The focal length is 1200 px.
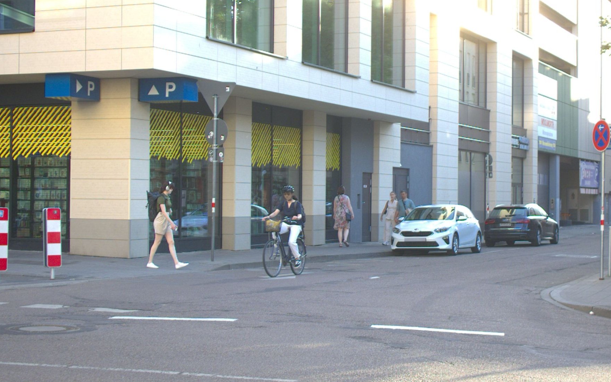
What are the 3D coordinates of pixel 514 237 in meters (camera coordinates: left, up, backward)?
(-7.08, -1.56, -40.51)

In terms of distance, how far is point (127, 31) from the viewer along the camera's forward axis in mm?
23907

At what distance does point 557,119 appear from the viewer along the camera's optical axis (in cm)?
6156

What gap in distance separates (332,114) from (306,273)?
1082 cm

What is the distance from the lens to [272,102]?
2941cm

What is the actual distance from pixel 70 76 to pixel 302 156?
410 inches

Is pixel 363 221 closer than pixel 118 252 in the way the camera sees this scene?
No

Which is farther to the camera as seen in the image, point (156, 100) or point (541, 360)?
point (156, 100)

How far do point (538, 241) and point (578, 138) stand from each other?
2687cm

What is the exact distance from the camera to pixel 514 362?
11.7 meters

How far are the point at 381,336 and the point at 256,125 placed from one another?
17172mm

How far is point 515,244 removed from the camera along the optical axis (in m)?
40.7

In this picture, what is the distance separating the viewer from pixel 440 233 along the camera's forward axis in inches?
1283

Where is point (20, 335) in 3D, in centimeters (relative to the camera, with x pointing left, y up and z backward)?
(308, -155, -1293)

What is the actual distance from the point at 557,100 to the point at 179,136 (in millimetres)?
37525

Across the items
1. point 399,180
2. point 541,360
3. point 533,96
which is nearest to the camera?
point 541,360

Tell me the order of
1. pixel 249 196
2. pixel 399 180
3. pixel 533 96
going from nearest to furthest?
pixel 249 196
pixel 399 180
pixel 533 96

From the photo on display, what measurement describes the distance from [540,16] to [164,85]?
1417 inches

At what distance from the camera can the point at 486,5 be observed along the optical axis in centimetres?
5196

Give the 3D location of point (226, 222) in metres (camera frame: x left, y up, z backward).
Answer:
(2.00, -0.79, -30.02)

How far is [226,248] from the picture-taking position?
29.7 m

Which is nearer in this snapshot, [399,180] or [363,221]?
[363,221]

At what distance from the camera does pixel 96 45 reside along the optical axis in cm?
2421
